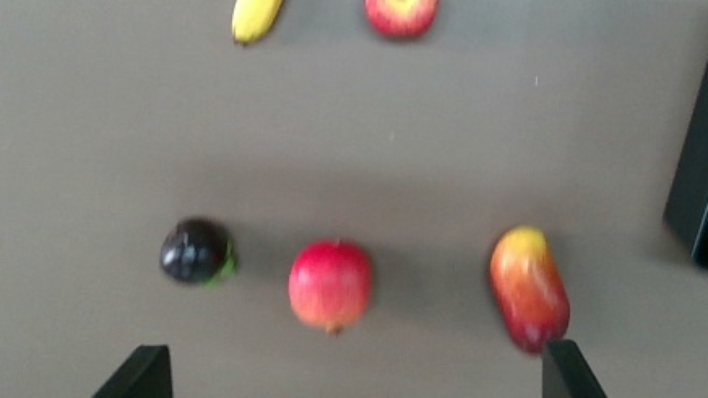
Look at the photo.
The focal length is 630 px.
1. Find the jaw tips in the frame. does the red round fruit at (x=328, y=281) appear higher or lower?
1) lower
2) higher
2
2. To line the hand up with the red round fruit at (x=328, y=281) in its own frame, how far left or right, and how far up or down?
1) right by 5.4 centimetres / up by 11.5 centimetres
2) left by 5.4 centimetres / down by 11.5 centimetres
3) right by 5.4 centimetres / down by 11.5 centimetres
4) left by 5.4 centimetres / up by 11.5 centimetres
2
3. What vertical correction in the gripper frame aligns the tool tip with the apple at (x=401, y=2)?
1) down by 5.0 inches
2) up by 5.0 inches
2
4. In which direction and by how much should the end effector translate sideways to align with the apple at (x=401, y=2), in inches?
Right by 0.4 inches
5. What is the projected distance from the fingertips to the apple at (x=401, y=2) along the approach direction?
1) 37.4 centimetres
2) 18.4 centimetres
1
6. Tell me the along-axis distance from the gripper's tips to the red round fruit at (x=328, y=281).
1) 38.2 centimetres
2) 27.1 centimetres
1
